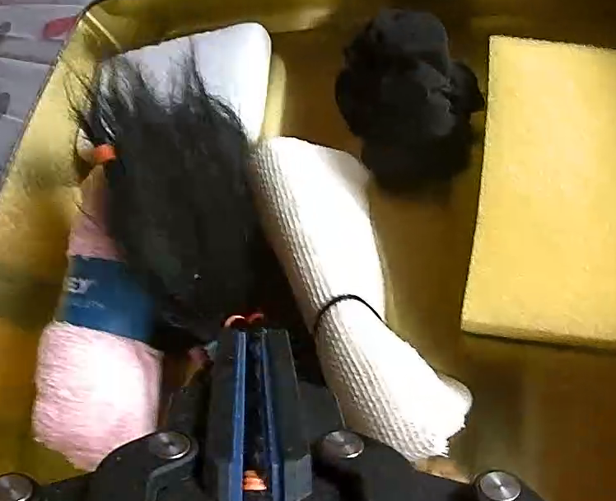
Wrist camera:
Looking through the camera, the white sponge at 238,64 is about 20 centimetres away.
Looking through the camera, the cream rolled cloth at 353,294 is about 14 centimetres away.
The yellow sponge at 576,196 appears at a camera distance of 14 centimetres.
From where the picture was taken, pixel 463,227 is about 18 centimetres away.
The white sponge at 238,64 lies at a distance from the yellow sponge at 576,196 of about 14 centimetres.
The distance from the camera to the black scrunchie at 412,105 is 15 centimetres.
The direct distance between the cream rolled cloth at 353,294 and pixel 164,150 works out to 8 centimetres.
